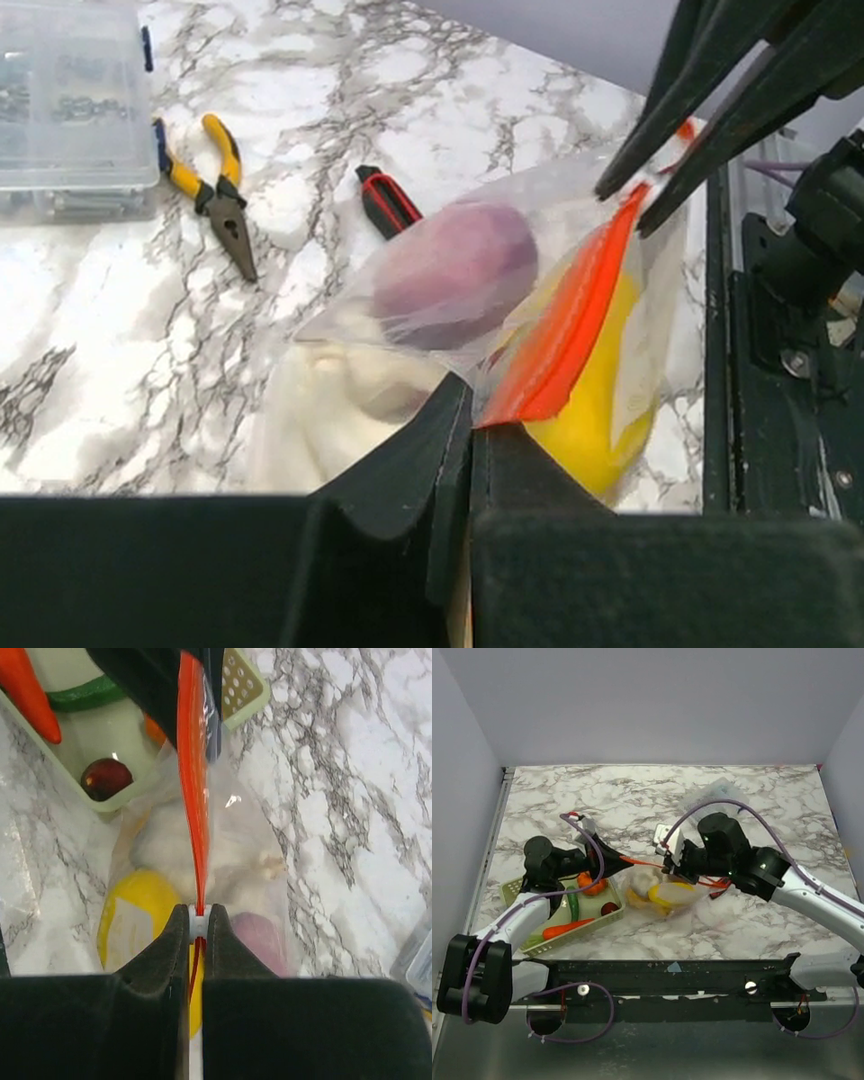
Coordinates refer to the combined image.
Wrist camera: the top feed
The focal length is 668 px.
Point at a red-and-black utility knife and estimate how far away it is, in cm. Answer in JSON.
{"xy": [387, 201], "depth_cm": 49.2}
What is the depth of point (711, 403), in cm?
47.8
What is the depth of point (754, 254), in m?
0.60
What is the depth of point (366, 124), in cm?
57.0
